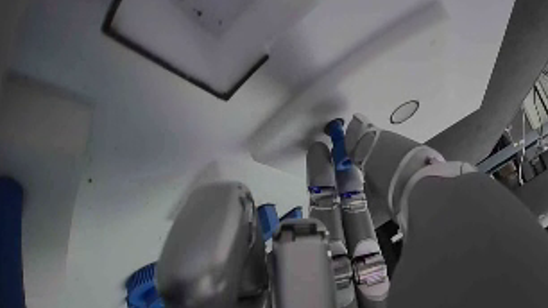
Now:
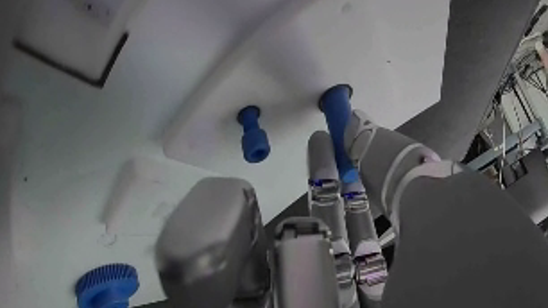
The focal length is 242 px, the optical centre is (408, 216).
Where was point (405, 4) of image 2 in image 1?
[472, 33]
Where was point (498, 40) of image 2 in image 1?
[536, 55]
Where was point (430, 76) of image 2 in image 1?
[477, 88]
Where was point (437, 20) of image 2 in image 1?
[492, 44]
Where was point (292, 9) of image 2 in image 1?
[389, 39]
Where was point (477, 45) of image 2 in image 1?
[518, 60]
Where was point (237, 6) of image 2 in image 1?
[346, 33]
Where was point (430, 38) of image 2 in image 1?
[484, 58]
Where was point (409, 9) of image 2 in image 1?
[473, 37]
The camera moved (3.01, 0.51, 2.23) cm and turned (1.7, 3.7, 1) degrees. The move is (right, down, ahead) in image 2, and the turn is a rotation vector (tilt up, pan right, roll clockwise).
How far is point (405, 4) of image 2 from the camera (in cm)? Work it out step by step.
Match in image 1: (472, 33)
Lens distortion: too large to triangulate
Estimated depth ≈ 11.1 cm
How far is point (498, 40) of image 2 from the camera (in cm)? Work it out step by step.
Match in image 1: (536, 55)
Lens distortion: too large to triangulate
Estimated depth ≈ 20.0 cm
